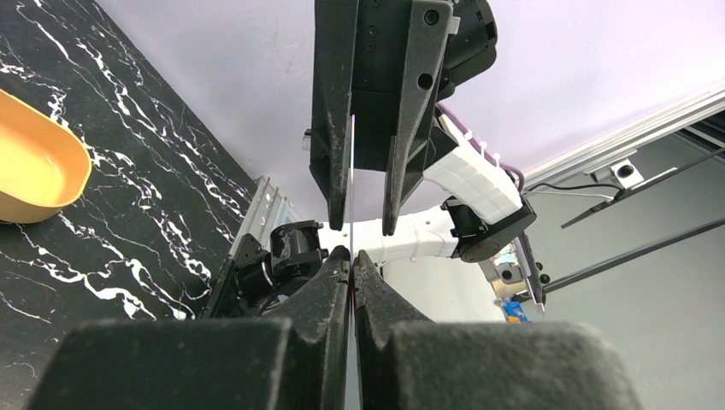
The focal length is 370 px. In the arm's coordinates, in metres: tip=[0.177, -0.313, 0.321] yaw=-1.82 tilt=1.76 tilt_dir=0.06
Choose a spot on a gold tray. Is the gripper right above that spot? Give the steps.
Gold tray: at (44, 154)
Where the gripper would land: below the picture
Error right in the picture ≈ -0.128 m
Error up in the picture ≈ 0.226 m
Picture right, in the arm's axes = (cos(yaw), sin(yaw)) = (cos(-1.82), sin(-1.82)) = (-0.247, -0.969)
Picture up, in the arm's axes = (-sin(yaw), cos(yaw)) = (0.969, -0.247)
Move = error right * picture right + error up * picture up = -0.128 * (-0.247, -0.969) + 0.226 * (0.969, -0.247) = (0.251, 0.068) m
Goal = tip + move = (0.177, -0.313) + (0.251, 0.068) = (0.428, -0.245) m
Distance to move = sqrt(0.251^2 + 0.068^2) = 0.260 m
Lined up (within 0.02 m)? 0.260 >= 0.02, so no
